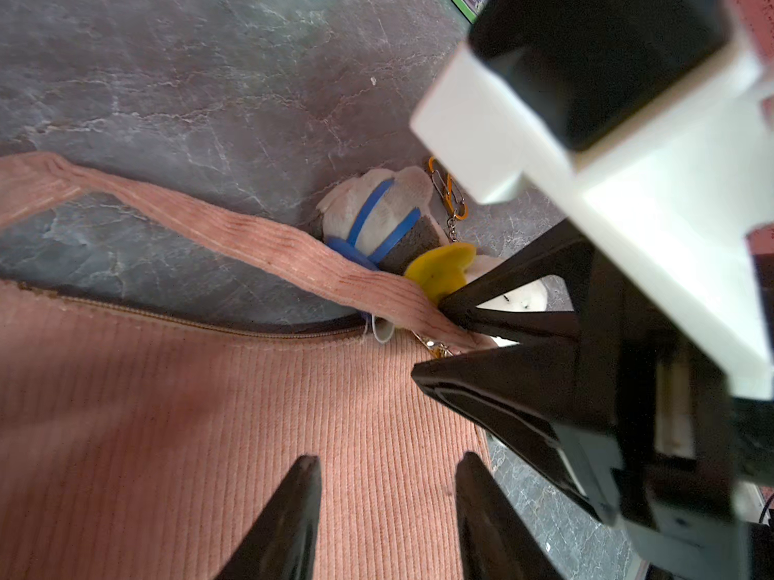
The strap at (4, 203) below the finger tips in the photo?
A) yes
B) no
B)
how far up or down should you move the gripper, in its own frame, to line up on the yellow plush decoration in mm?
14mm up
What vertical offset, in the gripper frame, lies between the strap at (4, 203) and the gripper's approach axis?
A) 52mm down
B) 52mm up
B)
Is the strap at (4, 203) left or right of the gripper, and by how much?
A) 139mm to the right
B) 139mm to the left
B)
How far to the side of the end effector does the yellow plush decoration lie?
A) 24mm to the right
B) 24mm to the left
A)
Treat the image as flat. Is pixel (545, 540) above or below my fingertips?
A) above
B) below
B)
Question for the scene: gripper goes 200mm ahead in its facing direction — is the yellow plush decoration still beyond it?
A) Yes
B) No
B)
